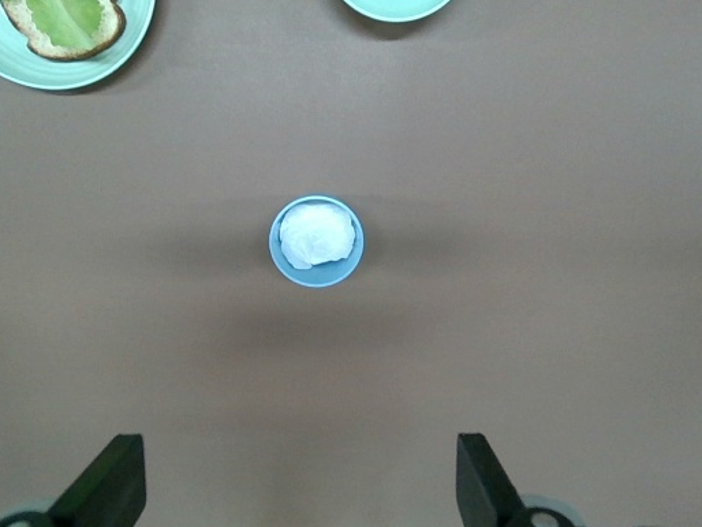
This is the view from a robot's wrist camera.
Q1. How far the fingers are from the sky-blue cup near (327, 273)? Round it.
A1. Looks like 34 cm.

